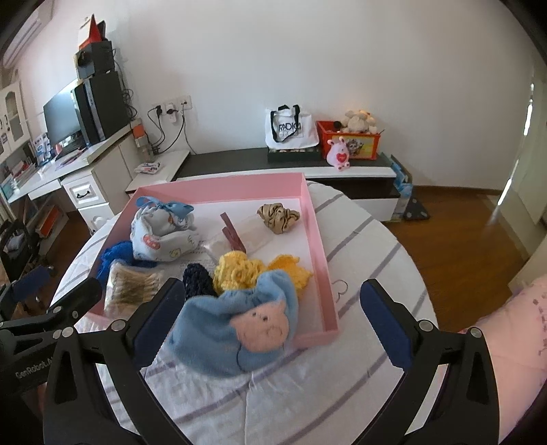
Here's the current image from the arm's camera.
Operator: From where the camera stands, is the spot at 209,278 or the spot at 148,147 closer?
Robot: spot at 209,278
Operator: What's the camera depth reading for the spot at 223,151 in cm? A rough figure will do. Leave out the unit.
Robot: 132
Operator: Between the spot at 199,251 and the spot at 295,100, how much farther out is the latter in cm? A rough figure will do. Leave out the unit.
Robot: 83
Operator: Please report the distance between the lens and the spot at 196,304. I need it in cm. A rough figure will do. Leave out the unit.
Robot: 15
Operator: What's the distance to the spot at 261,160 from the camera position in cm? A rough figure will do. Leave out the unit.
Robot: 119
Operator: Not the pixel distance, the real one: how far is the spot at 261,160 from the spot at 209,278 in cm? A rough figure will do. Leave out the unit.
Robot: 105
